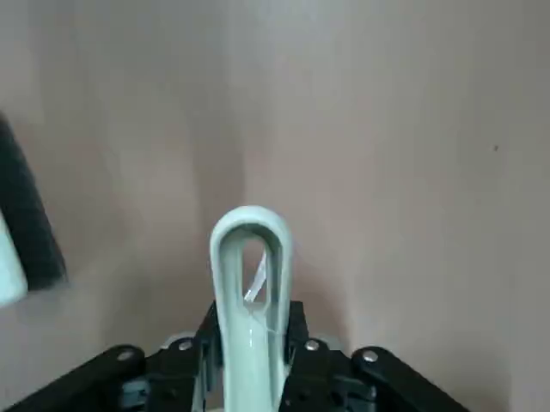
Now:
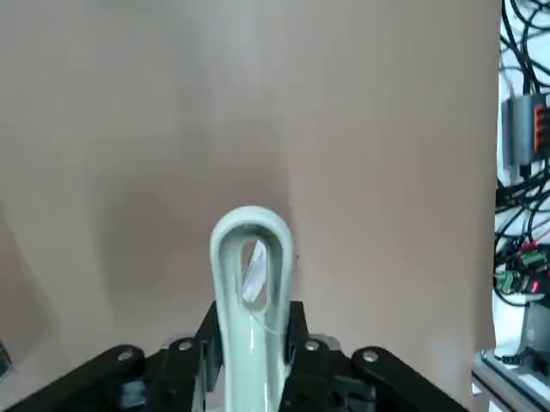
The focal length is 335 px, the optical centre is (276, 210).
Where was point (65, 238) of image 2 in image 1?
[164, 74]
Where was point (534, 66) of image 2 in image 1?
out of view
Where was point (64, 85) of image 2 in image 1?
out of view
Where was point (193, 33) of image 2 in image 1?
out of view
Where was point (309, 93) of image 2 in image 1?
out of view
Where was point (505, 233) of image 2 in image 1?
out of view
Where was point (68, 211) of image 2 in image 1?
[172, 32]
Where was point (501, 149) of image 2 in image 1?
out of view
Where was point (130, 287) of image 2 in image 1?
[248, 164]
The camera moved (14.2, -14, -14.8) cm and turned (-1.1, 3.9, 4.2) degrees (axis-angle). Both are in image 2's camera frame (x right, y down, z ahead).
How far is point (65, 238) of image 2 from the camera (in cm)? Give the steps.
Same point in image 1: (164, 74)
Lens distortion: small
With the camera's turn undone = (164, 74) rotated by (1.1, -3.9, -4.2) degrees = (127, 72)
Parallax in y = 72 - 238 = -166 px
Pixels from centre = 72 - 210 = -138 px
Depth = (focal length × move down - pixels from centre × move ahead) / parallax = (335 × (-14) - (-138) × (-14.8)) / (-166) = (-4690 - 2042.4) / (-166) = -6732.4 / (-166) = 40.6 cm
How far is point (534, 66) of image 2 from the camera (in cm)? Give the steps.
Same point in image 1: out of view, so can't triangulate
Depth ≈ 46.0 cm
